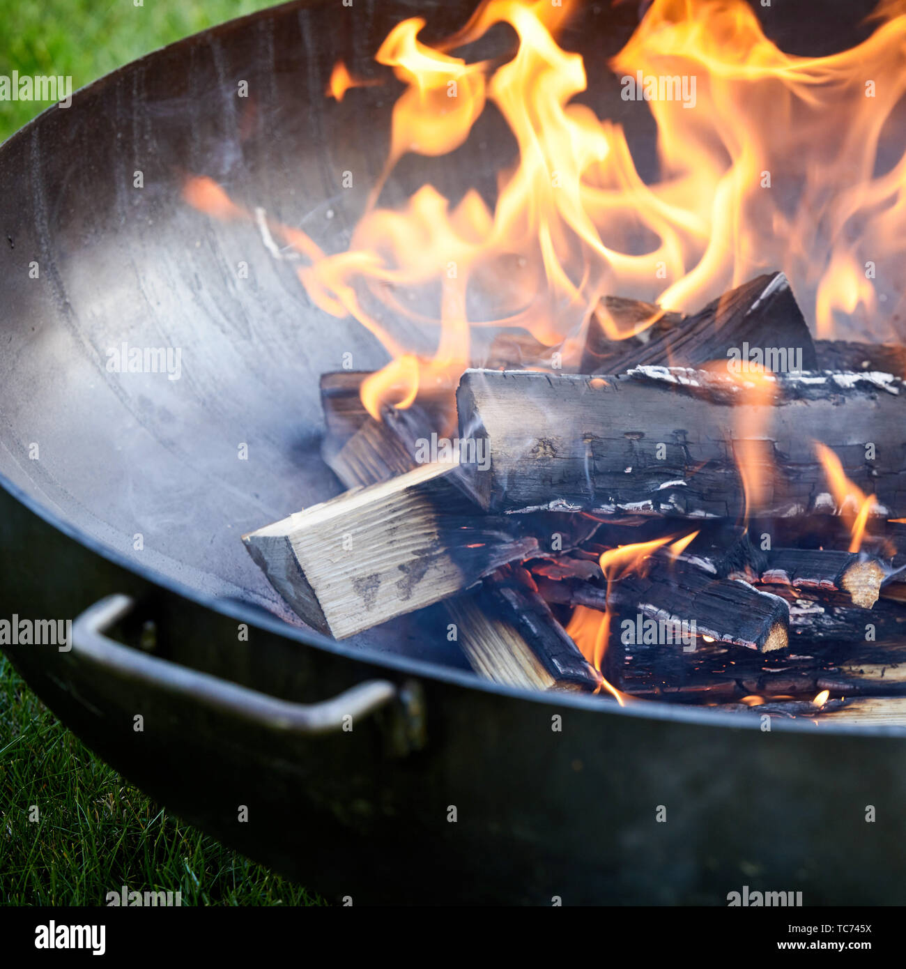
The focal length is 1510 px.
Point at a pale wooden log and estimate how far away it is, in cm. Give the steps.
Pixel: (382, 551)
Edge pixels: (267, 571), (516, 525)
Apparent size = sqrt((516 - 267)**2 + (571 - 525)**2) = 253 px
Physical size ~ 16.3 cm
Distance = focal length * physical size / apparent size = 1510 * 16.3 / 253 = 97.3 cm
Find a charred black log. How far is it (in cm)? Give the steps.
Pixel: (688, 608)
Edge pixels: (545, 586), (787, 623)
Apparent size = sqrt((787 - 545)**2 + (623 - 586)**2) = 245 px
Physical size ~ 15.3 cm
Distance = focal length * physical size / apparent size = 1510 * 15.3 / 245 = 94.3 cm
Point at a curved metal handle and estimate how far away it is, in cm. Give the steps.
Pixel: (214, 685)
Edge pixels: (72, 636), (389, 703)
Apparent size = sqrt((389 - 72)**2 + (703 - 636)**2) = 324 px
Physical size ~ 15.5 cm
Distance = focal length * physical size / apparent size = 1510 * 15.5 / 324 = 72.2 cm
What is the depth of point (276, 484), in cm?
113.6
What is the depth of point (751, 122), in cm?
127.5
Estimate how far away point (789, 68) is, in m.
1.244
